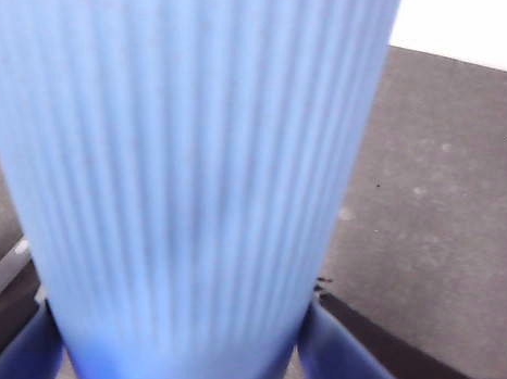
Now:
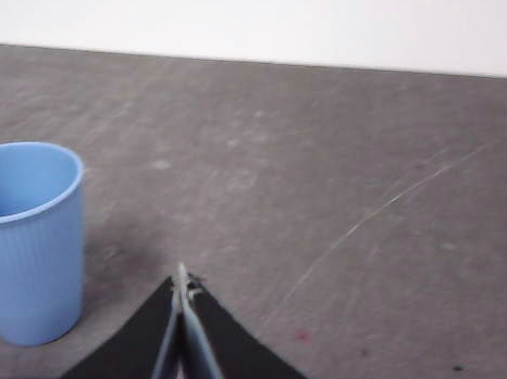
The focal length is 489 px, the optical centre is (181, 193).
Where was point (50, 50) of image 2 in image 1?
hidden
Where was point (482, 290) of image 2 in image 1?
out of view
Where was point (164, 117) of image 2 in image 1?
hidden
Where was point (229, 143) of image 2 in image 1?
[415, 191]
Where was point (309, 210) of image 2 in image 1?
[505, 305]
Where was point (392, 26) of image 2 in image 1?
out of view
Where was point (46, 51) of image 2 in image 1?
hidden
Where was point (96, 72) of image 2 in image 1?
hidden
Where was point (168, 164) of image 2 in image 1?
[352, 213]
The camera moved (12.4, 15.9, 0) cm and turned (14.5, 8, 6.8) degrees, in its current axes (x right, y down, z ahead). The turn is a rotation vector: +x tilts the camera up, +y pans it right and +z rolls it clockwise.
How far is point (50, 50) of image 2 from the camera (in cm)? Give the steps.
Same point in image 1: hidden, so can't triangulate
Estimated depth ≈ 79.8 cm
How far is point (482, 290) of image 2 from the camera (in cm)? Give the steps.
Same point in image 1: out of view, so can't triangulate
Estimated depth ≈ 34.0 cm
